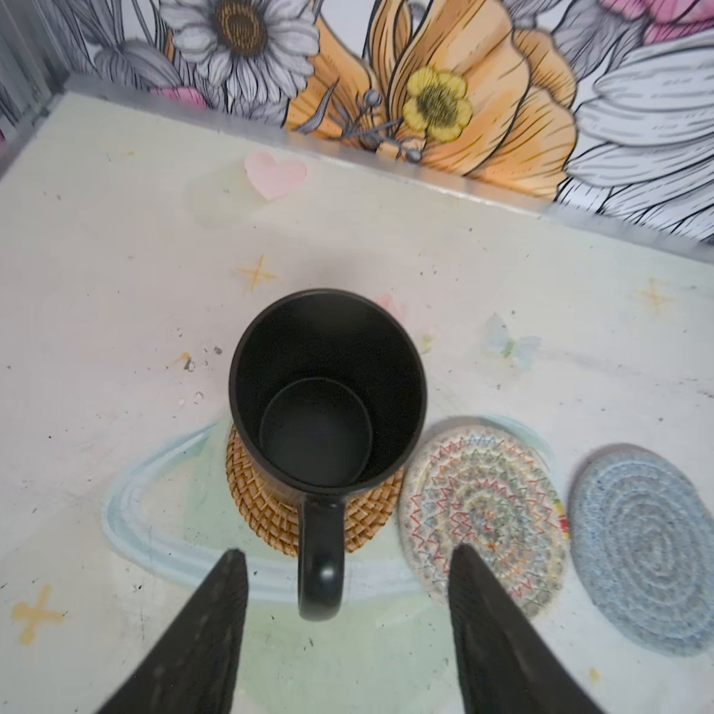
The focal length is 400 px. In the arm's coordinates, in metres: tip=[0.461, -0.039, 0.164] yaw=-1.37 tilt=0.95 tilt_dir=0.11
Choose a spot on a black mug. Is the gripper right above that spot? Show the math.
Black mug: pixel (325, 382)
Spot straight below the gripper: (325, 573)
Offset right in the image ≈ 0.003 m
Offset up in the image ≈ 0.100 m
Image right, in the arm's axes = (cos(yaw), sin(yaw)) = (cos(-1.37), sin(-1.37)) = (0.199, -0.980)
Image up, in the arm's axes = (-sin(yaw), cos(yaw)) = (0.980, 0.199)
Move = offset right × image right + offset up × image up = 0.003 × (0.199, -0.980) + 0.100 × (0.980, 0.199) = (0.099, 0.017) m
New position = tip + move = (0.461, -0.039) + (0.099, 0.017) = (0.560, -0.022) m
Length of the move = √(0.099² + 0.017²) = 0.100 m
Lined up (within 0.02 m)? 0.100 ≥ 0.02, so no
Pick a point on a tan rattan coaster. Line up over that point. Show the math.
Tan rattan coaster: pixel (265, 519)
Spot straight below the gripper: (325, 573)
Offset right in the image ≈ -0.029 m
Offset up in the image ≈ 0.025 m
Image right, in the arm's axes = (cos(yaw), sin(yaw)) = (cos(-1.37), sin(-1.37)) = (0.199, -0.980)
Image up, in the arm's axes = (-sin(yaw), cos(yaw)) = (0.980, 0.199)
Move = offset right × image right + offset up × image up = -0.029 × (0.199, -0.980) + 0.025 × (0.980, 0.199) = (0.019, 0.033) m
New position = tip + move = (0.461, -0.039) + (0.019, 0.033) = (0.480, -0.006) m
Length of the move = √(0.019² + 0.033²) = 0.038 m
Lined up before the move (within 0.02 m)? 0.038 ≥ 0.02, so no
